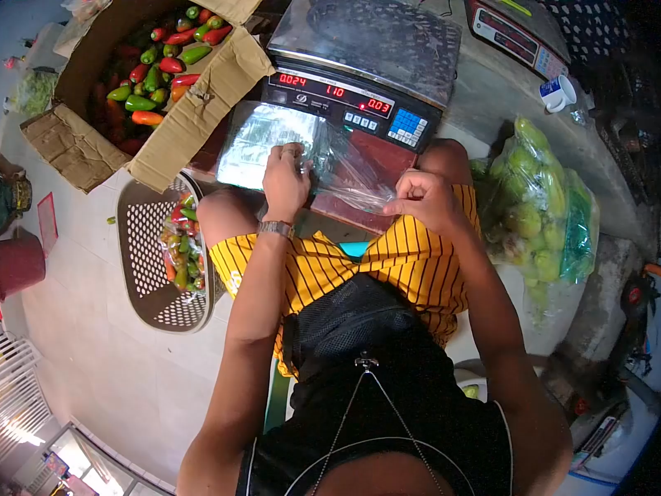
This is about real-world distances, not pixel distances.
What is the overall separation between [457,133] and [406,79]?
0.652 metres

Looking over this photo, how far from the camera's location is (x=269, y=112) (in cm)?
46.5

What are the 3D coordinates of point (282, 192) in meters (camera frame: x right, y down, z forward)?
(-0.082, -0.096, 0.432)

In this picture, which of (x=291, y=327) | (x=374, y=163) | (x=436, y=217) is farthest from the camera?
(x=374, y=163)

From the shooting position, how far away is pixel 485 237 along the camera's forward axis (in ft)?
1.921

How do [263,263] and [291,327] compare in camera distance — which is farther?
[291,327]

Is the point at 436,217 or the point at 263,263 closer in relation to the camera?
the point at 436,217

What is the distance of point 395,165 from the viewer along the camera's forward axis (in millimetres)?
491

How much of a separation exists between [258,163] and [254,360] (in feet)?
1.214

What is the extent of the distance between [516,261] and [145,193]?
1.108 meters

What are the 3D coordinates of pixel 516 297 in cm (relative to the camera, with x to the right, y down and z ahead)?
(89.8, 23.3, 97.0)

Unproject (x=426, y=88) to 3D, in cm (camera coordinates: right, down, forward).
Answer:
(17.4, -27.2, 35.6)

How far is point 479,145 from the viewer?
0.870 m

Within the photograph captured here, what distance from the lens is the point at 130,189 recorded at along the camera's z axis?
1.794ft

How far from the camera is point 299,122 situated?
1.539ft

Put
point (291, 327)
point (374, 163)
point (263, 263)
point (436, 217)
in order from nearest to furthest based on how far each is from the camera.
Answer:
point (436, 217), point (263, 263), point (291, 327), point (374, 163)

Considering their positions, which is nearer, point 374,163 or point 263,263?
point 263,263

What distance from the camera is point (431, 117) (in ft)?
1.311

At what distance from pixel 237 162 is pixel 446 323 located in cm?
51.7

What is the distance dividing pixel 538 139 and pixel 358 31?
1.643 feet

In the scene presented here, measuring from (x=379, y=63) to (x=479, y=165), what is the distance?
0.542m

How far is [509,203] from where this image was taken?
21.08 inches

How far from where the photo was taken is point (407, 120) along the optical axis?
0.417m
